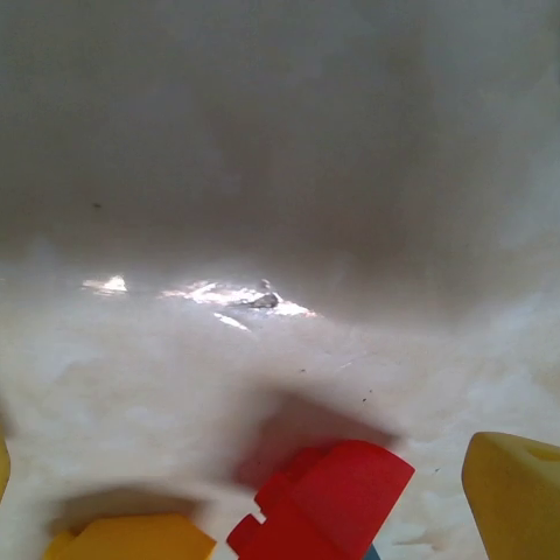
From the viewpoint of someone facing the lens, which side is the orange-yellow lego located at 130,539 on when compared to the red lego located at 324,504, left or right?
right
Would turning the camera left swing it away from or toward the orange-yellow lego located at 130,539?
toward
